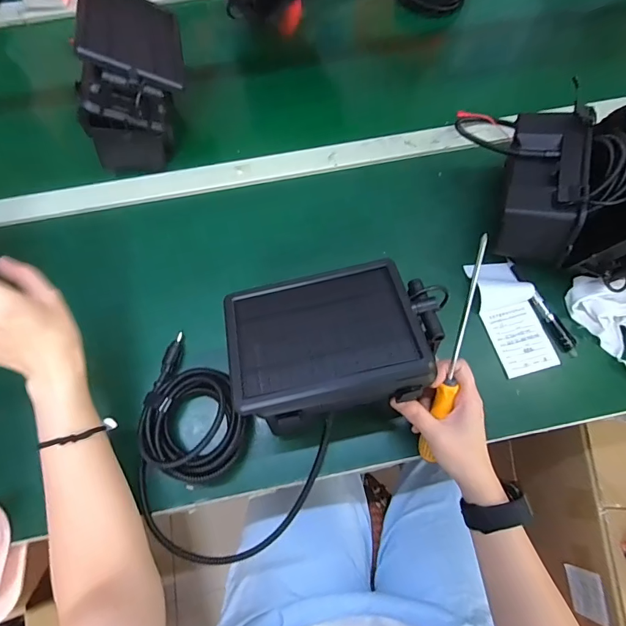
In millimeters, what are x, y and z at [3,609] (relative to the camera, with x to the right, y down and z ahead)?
(-320, 307, 417)

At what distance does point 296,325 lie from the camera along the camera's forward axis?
0.360 metres

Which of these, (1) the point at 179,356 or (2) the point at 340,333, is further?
(1) the point at 179,356

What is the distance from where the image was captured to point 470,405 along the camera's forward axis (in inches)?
15.72

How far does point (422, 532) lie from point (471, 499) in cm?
21.3

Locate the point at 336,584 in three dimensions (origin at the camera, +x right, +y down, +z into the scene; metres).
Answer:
(0.031, 0.355, 0.528)

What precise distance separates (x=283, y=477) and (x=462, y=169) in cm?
47.4

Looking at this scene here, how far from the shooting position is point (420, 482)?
0.621 metres

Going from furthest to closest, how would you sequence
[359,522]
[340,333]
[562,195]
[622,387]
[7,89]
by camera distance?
1. [7,89]
2. [359,522]
3. [622,387]
4. [562,195]
5. [340,333]

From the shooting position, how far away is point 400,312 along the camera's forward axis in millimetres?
351

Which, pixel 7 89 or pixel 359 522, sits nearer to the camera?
pixel 359 522

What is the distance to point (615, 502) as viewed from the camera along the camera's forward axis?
599 mm

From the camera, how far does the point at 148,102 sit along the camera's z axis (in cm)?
47.6

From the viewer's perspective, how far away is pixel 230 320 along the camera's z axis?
364 millimetres

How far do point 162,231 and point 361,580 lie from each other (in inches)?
21.53

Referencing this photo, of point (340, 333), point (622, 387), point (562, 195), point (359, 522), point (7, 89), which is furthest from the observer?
point (7, 89)

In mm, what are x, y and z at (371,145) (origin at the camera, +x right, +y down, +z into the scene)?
(88, -249, 599)

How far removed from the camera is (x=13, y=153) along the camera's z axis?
0.882 metres

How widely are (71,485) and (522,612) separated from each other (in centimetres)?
42.8

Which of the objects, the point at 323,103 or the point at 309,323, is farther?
the point at 323,103

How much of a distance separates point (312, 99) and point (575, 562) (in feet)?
3.054

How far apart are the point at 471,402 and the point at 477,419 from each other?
0.019 m

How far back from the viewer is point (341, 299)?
370 mm
